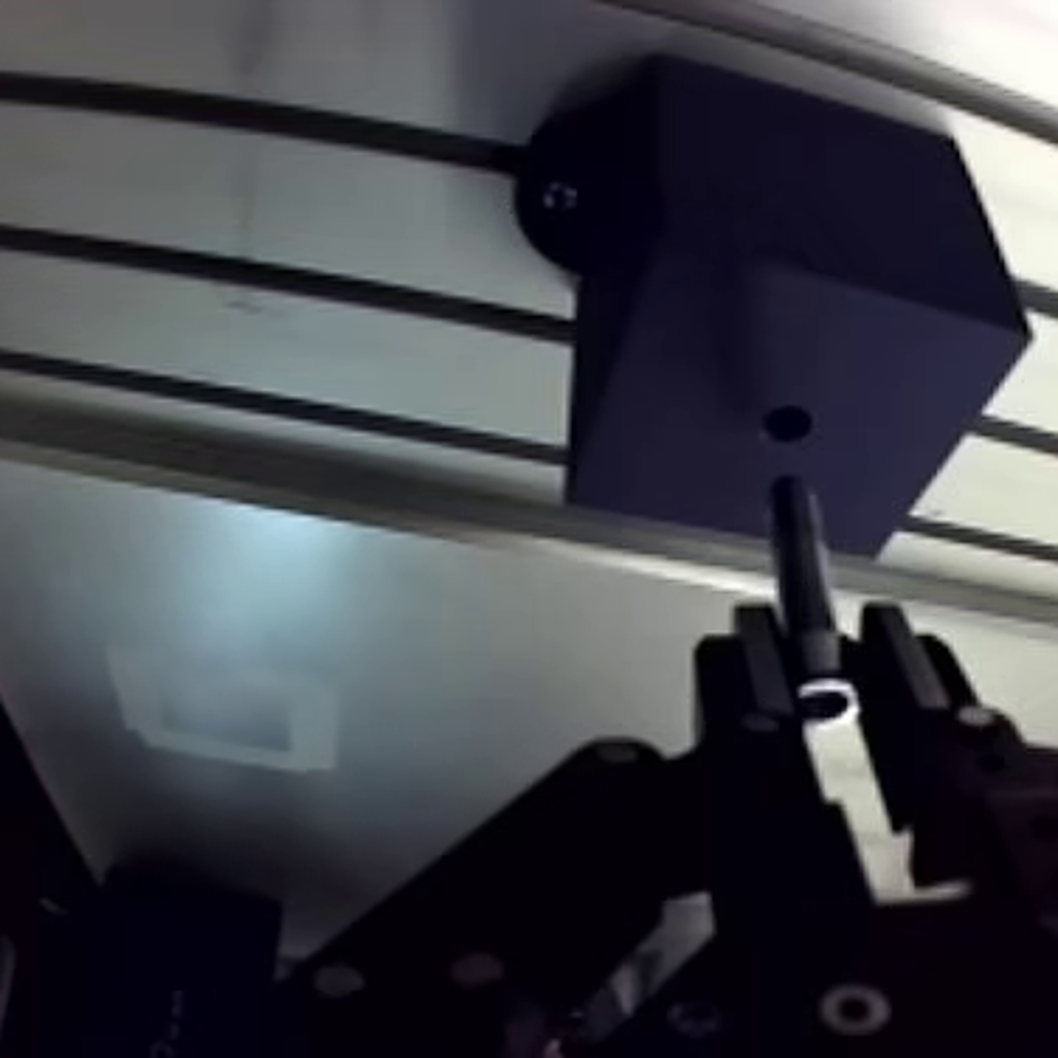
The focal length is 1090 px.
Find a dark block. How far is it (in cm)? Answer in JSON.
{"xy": [800, 324], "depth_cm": 19.2}
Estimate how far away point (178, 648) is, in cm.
39.7
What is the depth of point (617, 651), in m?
0.39
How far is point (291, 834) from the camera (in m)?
0.54
